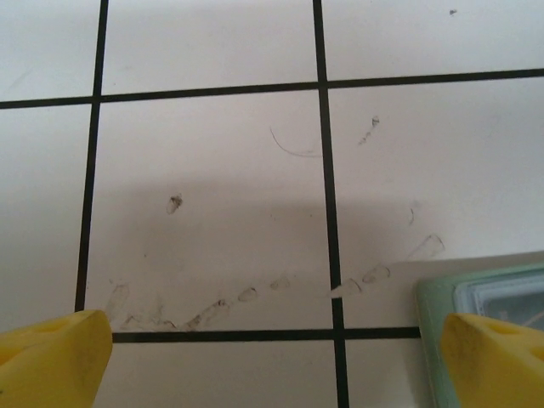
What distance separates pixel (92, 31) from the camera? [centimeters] 15.5
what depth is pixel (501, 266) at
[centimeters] 12.3
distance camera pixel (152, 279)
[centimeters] 13.1
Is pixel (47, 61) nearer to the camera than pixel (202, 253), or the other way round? pixel (202, 253)
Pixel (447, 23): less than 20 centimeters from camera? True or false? true
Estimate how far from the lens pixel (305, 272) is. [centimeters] 12.8
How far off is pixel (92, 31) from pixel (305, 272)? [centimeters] 14.6
